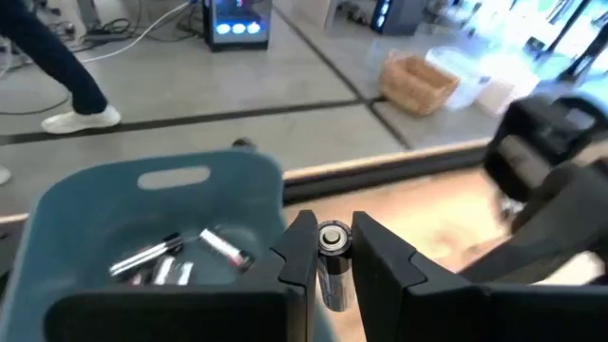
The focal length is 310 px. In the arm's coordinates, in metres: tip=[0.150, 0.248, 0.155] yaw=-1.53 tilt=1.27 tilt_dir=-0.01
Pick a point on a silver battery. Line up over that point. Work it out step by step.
Silver battery: at (332, 261)
Where the gripper would land: (335, 227)
Offset right in the image ≈ -0.003 m
Offset up in the image ≈ -0.013 m
Image right, in the arm's axes = (cos(yaw), sin(yaw)) = (cos(-1.53), sin(-1.53)) = (0.041, -0.999)
Image up, in the arm's axes = (-sin(yaw), cos(yaw)) = (0.999, 0.041)
Move = offset right · image right + offset up · image up = -0.003 · (0.041, -0.999) + (-0.013) · (0.999, 0.041) = (-0.013, 0.002) m
New position = tip + move = (0.150, 0.248) + (-0.013, 0.002) = (0.137, 0.250) m
Length of the move = √((-0.013)² + 0.002²) = 0.013 m
Lined up before moving (within 0.02 m)? 0.013 < 0.02, so yes
